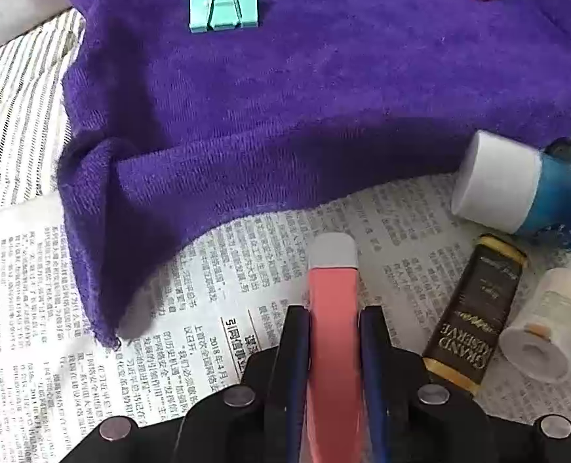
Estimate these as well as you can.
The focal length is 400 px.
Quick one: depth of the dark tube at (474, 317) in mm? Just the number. 126
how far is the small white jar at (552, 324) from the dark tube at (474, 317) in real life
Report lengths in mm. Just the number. 29
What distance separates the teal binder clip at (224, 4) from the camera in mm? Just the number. 212
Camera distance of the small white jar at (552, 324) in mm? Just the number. 105
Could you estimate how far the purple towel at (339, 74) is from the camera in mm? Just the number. 194
